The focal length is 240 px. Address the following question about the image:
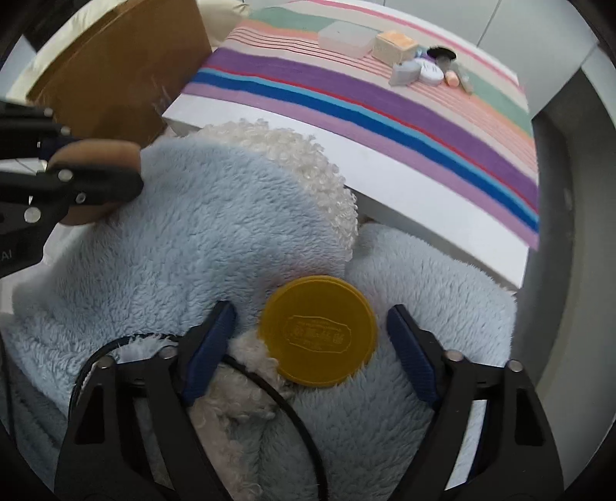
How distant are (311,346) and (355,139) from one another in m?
0.22

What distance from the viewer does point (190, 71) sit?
0.955ft

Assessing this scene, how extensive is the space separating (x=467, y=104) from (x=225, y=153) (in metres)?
0.37

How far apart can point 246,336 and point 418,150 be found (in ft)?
0.86

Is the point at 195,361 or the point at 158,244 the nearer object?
the point at 195,361

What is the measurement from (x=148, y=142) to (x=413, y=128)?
40.8cm

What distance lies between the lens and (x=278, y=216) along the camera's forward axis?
4.87 inches

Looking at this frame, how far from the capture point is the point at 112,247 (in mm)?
94

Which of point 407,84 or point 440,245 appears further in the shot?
point 407,84

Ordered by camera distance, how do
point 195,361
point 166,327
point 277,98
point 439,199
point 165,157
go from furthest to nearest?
point 277,98, point 439,199, point 165,157, point 166,327, point 195,361

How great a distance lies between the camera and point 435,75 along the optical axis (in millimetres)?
257

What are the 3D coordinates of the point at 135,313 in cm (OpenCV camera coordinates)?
(-8.6, 3.4, 9.1)

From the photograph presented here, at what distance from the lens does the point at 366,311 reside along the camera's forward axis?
11.5 centimetres

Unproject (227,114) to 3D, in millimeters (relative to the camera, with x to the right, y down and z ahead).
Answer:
(-106, -168, 265)

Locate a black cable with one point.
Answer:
(269, 389)

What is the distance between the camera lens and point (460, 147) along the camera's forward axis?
0.25 metres

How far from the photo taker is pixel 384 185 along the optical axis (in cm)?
23.8

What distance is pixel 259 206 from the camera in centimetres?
12.0
